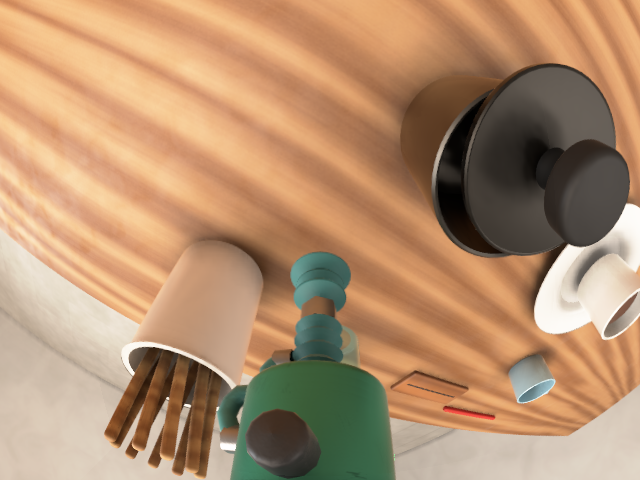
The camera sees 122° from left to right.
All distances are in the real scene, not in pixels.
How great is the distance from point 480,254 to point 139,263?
308 millimetres

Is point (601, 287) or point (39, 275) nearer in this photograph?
point (601, 287)

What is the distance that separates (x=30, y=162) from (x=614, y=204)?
18.31 inches

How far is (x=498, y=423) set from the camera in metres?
0.517

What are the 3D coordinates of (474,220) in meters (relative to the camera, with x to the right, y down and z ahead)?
(0.077, -0.010, 0.136)

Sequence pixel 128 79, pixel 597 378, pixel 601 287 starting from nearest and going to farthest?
pixel 128 79, pixel 601 287, pixel 597 378

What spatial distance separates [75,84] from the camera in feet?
0.573

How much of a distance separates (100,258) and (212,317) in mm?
198

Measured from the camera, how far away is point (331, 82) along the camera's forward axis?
186 mm

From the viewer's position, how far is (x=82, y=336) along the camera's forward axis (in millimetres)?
1673

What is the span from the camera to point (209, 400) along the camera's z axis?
174mm

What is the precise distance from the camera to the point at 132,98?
187 mm

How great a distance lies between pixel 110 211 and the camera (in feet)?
0.800

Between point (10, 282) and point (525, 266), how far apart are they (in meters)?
2.905

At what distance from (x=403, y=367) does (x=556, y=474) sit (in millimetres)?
2360

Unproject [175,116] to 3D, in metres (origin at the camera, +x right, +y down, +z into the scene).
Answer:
(-0.110, -0.094, 0.198)

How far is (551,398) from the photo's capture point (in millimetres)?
473

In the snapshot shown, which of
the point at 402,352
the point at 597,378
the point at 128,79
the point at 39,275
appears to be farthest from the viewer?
the point at 39,275

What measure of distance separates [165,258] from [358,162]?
20.5 cm

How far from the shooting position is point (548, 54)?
0.155 m

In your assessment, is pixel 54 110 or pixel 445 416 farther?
pixel 445 416

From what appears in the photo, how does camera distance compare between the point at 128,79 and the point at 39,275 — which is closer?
the point at 128,79

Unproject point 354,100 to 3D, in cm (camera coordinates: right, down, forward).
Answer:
(2.4, -9.6, 19.2)
